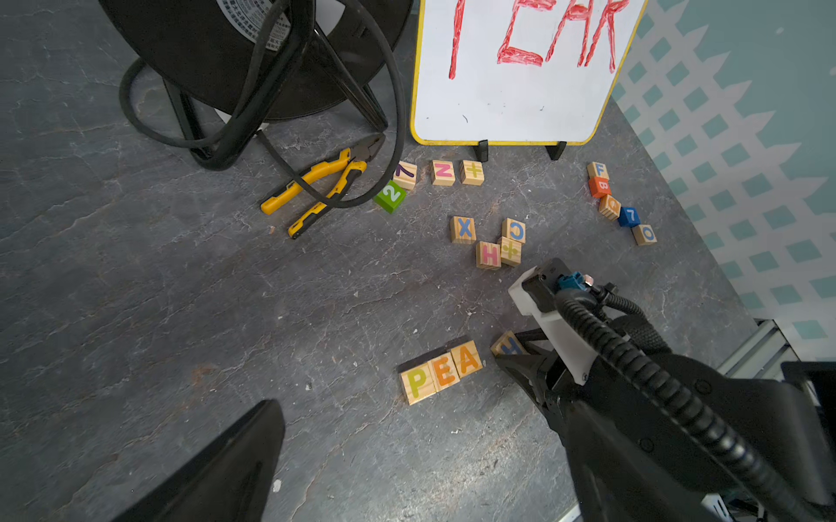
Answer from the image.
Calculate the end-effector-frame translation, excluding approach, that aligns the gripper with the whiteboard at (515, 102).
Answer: Just 132 mm right and 80 mm up.
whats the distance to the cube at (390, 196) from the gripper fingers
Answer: It measures 288 mm.
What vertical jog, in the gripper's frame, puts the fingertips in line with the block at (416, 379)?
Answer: You'd move 150 mm down.
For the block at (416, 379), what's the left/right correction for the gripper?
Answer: Roughly 5 mm left.
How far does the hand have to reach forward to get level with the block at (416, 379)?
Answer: The block at (416, 379) is 145 mm ahead.
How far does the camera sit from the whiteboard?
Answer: The camera is 412 mm from the whiteboard.
